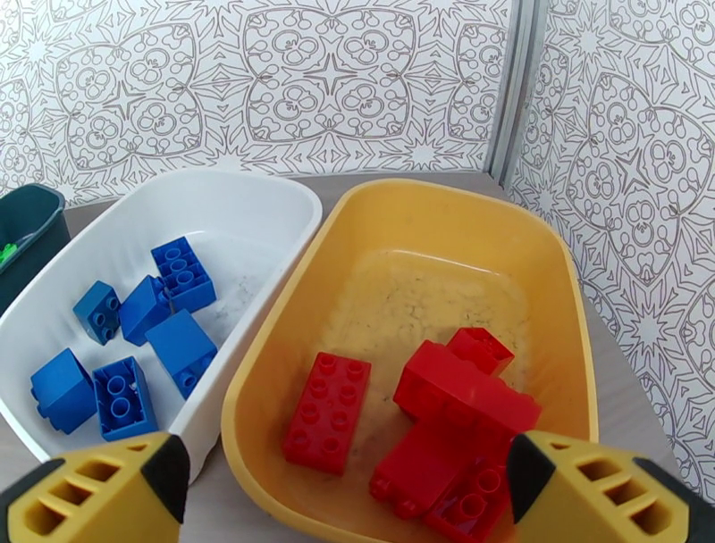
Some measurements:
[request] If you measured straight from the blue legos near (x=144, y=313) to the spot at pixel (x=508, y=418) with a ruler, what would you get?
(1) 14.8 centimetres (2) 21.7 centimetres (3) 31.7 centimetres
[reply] (2) 21.7 centimetres
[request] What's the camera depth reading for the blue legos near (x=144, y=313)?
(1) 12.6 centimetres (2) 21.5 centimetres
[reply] (2) 21.5 centimetres
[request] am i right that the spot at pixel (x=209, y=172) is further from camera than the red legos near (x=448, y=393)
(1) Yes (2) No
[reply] (1) Yes
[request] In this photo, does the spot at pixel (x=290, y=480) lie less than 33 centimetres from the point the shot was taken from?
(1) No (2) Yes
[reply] (2) Yes
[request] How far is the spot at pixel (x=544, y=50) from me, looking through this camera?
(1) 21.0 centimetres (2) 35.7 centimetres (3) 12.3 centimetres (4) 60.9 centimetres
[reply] (2) 35.7 centimetres
